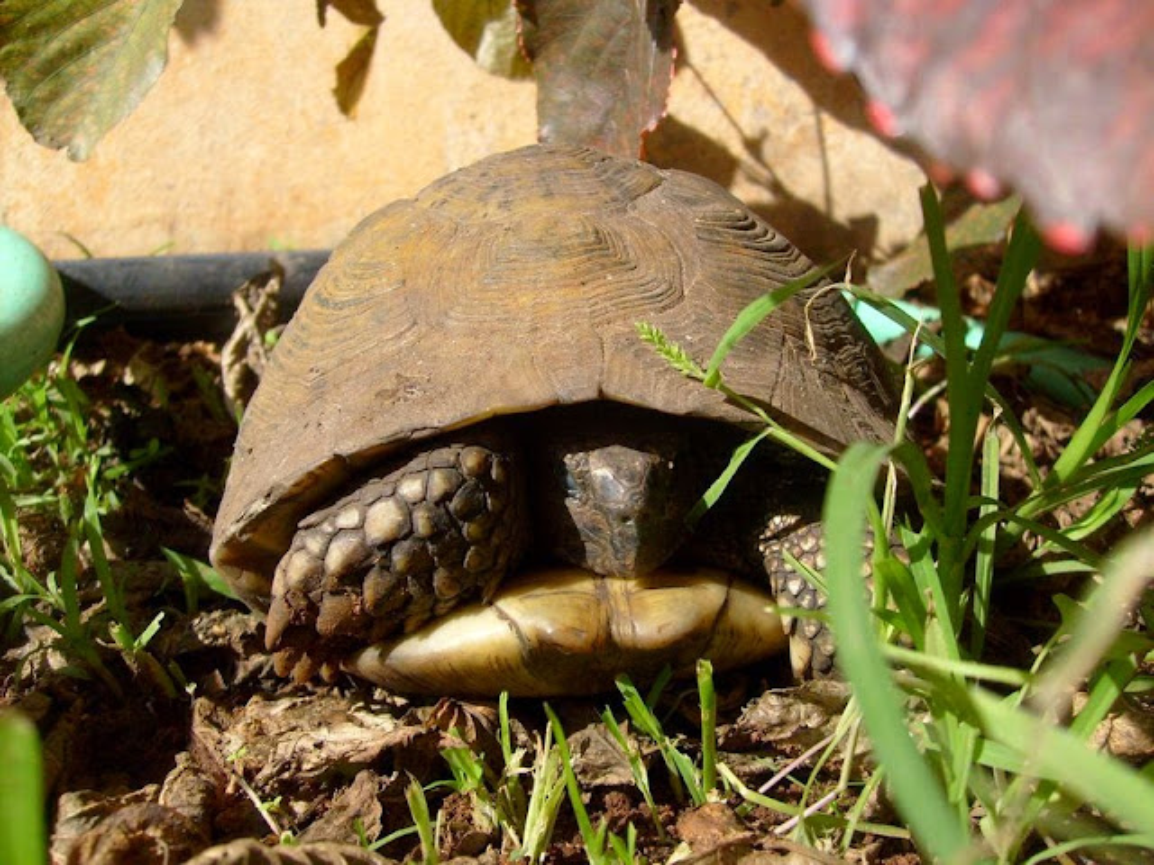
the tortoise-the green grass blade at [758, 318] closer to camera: green grass blade
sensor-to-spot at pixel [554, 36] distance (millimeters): 419
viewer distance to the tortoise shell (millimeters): 318
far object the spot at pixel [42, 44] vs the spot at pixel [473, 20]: spot at pixel [473, 20]
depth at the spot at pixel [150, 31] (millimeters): 382
